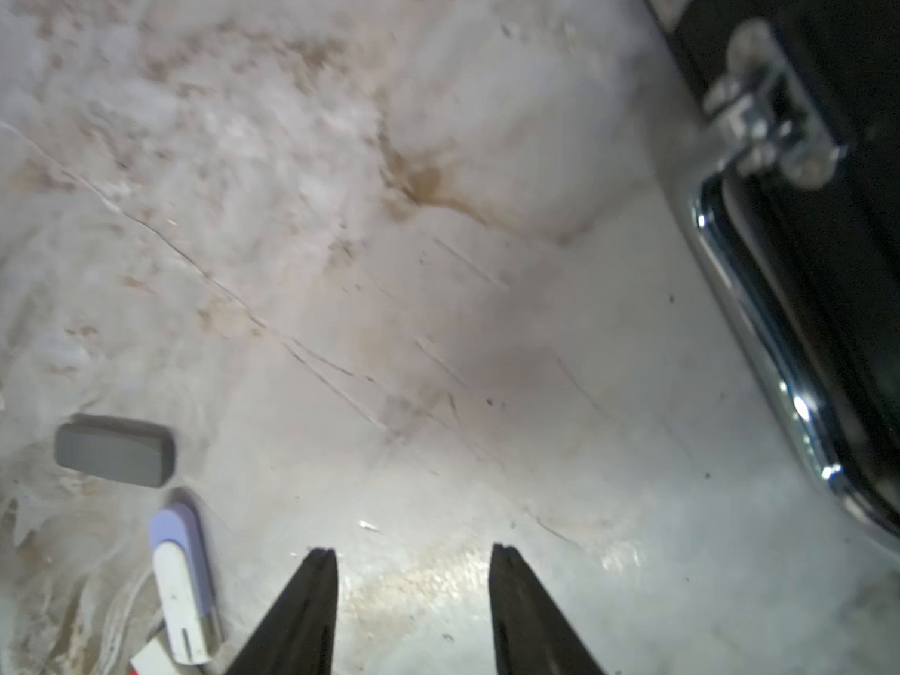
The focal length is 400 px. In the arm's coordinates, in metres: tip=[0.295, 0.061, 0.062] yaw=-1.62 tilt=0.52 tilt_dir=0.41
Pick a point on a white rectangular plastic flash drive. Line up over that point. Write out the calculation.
White rectangular plastic flash drive: at (174, 529)
Going straight down, the gripper lands at: (450, 494)
Offset right in the picture ≈ -0.107 m
Offset up in the picture ≈ -0.019 m
Picture right, in the arm's axes = (cos(yaw), sin(yaw)) = (cos(-1.62), sin(-1.62)) = (-0.049, -0.999)
Picture up, in the arm's axes = (-sin(yaw), cos(yaw)) = (0.999, -0.049)
Move = offset right × picture right + offset up × picture up = -0.107 × (-0.049, -0.999) + (-0.019) × (0.999, -0.049) = (-0.014, 0.108) m
Goal = tip + move = (0.295, 0.061) + (-0.014, 0.108) = (0.281, 0.169) m
Length of the move = √((-0.014)² + 0.108²) = 0.109 m
Lined up already (within 0.02 m)? 0.109 ≥ 0.02, so no
